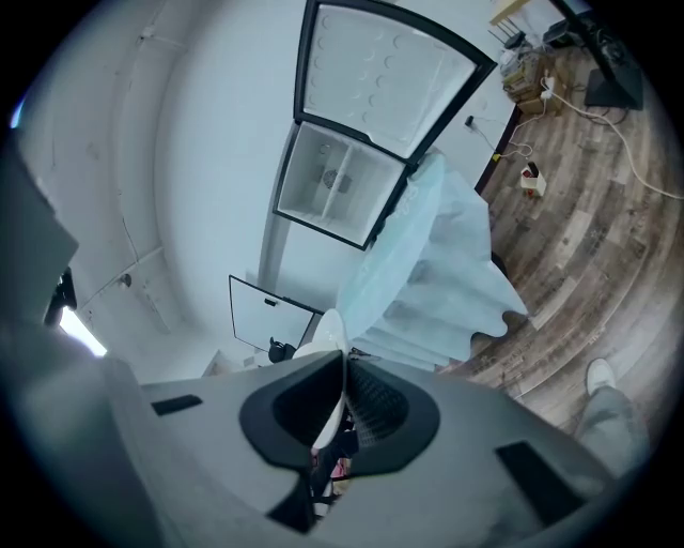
Q1. In terms of distance from the camera, does the spot at pixel <293, 314> exceed the spot at pixel <469, 261>? (yes/no)
A1. yes

Q2. Depth reading at the spot at pixel <299, 322> (meters)?
A2. 1.54 m

Q3. In this picture, how far from the camera is the spot at pixel <296, 187> (meters)?
A3. 0.71 m

Q4. Give the depth of the spot at pixel <210, 300> relative to the camera. Report lengths in meters.
A4. 1.91 m

